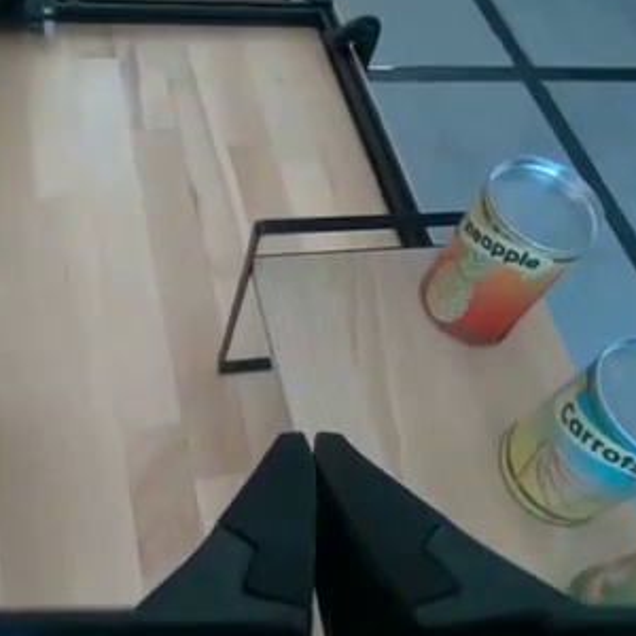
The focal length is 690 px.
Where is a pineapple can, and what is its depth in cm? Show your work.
Location: (503, 249)
Endpoints: (458, 337), (567, 168)
Size in the image = √((567 - 458)² + (337 - 168)²) = 201 px
True size ≈ 11.5 cm
Distance = focal length · true size / size in the image = 690 · 11.5 / 201 = 39.5 cm
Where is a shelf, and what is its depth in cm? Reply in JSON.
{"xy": [365, 338], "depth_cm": 42.9}
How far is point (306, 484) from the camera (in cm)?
8.5
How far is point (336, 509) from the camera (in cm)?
8.7
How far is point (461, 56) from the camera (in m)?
2.23
